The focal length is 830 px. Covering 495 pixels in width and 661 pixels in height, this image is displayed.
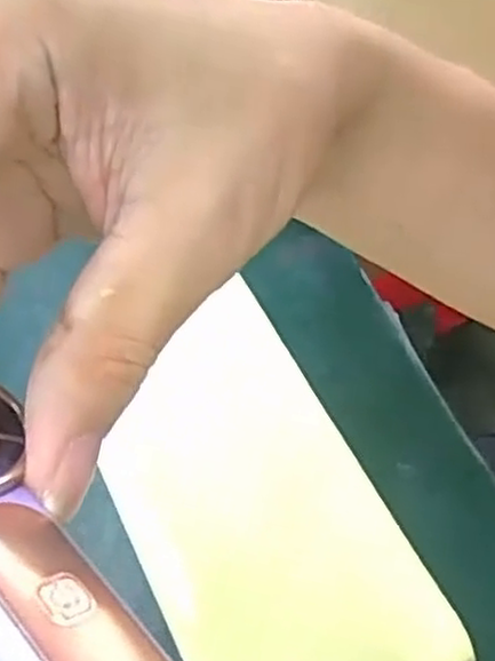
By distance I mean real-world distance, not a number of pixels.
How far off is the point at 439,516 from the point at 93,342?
0.843 ft

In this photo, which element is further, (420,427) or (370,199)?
(420,427)

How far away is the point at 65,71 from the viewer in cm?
15.0

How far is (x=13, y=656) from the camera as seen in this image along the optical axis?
5.21 inches

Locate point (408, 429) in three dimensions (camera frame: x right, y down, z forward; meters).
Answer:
(0.077, 0.047, 0.399)

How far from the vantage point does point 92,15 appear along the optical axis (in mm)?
156

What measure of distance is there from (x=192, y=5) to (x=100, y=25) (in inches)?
1.19

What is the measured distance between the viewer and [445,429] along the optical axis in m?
0.398

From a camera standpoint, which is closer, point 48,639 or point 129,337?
point 48,639

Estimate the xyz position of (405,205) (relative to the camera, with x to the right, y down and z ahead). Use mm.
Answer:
(46, -37, 241)

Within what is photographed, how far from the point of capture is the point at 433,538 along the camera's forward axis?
0.367 metres

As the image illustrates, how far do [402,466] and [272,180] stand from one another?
0.245 meters

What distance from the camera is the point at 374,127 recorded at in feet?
0.720

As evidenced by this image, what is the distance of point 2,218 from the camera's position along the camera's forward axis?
7.47 inches

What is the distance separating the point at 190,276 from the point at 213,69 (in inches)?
1.74

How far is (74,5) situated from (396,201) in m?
0.116

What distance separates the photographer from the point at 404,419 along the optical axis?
402mm

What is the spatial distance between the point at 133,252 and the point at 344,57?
7.8cm

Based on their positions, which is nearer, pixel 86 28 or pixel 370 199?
pixel 86 28

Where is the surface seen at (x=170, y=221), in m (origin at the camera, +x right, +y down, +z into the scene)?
(-0.015, -0.021, 0.159)

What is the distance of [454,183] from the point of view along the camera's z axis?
23.9 cm

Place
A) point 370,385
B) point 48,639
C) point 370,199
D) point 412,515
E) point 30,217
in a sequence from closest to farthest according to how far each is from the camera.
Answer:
point 48,639
point 30,217
point 370,199
point 412,515
point 370,385

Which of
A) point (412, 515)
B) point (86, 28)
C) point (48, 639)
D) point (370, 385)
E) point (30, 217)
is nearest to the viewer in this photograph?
point (48, 639)
